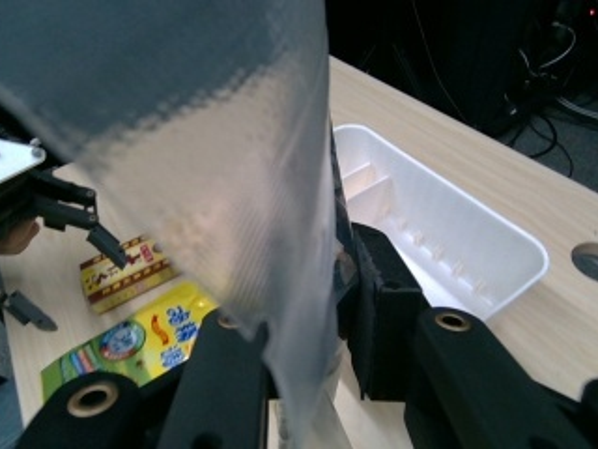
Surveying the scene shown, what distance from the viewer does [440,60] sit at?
1.512 metres

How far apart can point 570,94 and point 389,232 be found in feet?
5.280

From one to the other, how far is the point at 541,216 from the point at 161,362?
16.20 inches

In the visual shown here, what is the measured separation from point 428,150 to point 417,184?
16.7 cm

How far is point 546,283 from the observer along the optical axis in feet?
1.290

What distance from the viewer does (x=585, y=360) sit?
34.2 cm

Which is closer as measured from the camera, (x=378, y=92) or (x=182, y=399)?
(x=182, y=399)

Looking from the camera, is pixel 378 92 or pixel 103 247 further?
pixel 378 92

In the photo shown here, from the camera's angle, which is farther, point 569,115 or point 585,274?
point 569,115

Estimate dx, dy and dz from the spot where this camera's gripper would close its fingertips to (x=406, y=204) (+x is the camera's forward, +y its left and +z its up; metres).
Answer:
(0.302, -0.104, 0.026)

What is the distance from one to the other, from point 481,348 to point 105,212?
1.730ft

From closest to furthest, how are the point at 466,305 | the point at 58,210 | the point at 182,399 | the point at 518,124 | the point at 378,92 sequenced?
the point at 182,399 → the point at 58,210 → the point at 466,305 → the point at 378,92 → the point at 518,124

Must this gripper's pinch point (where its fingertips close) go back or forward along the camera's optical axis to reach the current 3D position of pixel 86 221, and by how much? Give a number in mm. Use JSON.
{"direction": "forward", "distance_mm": 216}

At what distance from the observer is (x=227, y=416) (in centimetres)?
5.0

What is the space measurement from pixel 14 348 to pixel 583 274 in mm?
568

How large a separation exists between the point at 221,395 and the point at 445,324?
0.039 m

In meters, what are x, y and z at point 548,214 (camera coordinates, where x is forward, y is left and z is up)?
(0.448, -0.267, 0.011)

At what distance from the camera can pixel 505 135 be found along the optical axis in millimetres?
1580

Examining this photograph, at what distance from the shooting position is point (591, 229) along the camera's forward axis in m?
0.430

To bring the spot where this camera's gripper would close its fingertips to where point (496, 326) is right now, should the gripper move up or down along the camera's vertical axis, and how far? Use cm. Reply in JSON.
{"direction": "down", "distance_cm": 8.4}

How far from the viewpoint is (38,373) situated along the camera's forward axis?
1.216ft

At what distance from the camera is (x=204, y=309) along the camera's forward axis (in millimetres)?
383

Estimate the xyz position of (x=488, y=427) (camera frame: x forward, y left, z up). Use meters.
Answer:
(0.048, -0.022, -0.024)

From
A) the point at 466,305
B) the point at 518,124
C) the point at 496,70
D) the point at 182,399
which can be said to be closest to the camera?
the point at 182,399

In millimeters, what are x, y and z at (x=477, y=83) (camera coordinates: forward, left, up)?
(1445, -620, 493)

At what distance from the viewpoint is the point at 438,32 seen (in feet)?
4.779

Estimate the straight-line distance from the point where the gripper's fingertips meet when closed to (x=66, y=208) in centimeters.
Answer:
28.8
